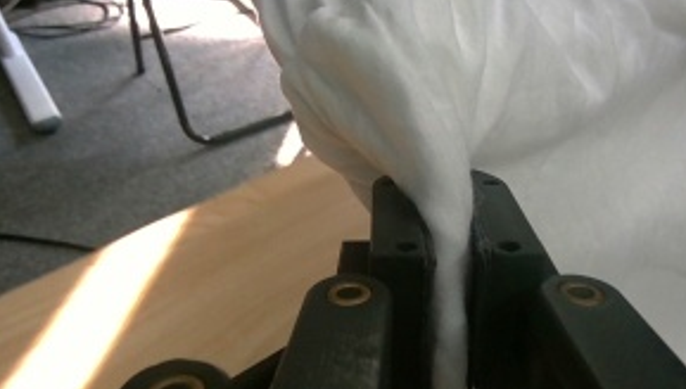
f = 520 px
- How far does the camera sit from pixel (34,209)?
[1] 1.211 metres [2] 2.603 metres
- 1
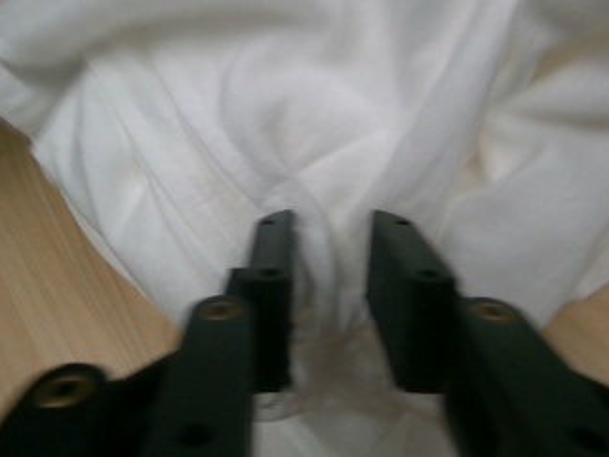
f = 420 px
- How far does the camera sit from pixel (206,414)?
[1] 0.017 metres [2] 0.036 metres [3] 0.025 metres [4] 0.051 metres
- 4
